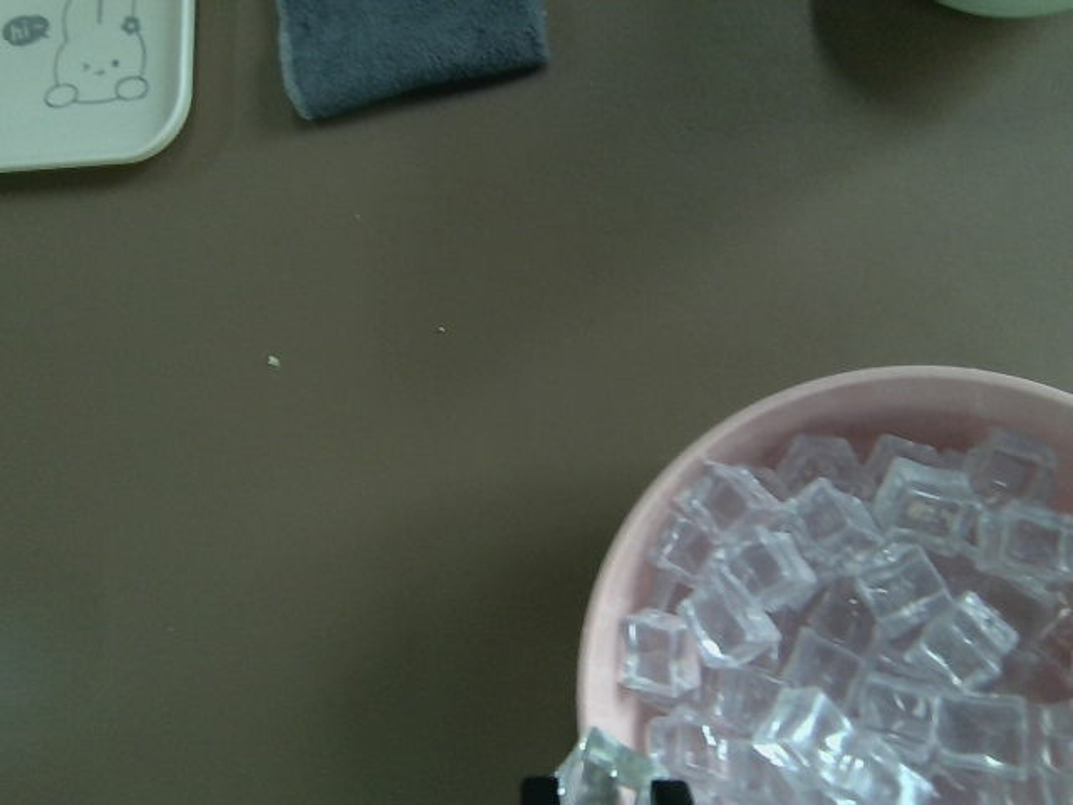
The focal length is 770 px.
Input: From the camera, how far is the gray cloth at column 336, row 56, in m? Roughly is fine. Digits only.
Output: 0.36
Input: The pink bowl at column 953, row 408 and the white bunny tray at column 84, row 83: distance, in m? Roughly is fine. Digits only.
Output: 0.43
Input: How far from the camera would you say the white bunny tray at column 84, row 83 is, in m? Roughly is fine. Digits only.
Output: 0.40
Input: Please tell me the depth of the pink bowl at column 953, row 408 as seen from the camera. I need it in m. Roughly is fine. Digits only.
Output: 0.24
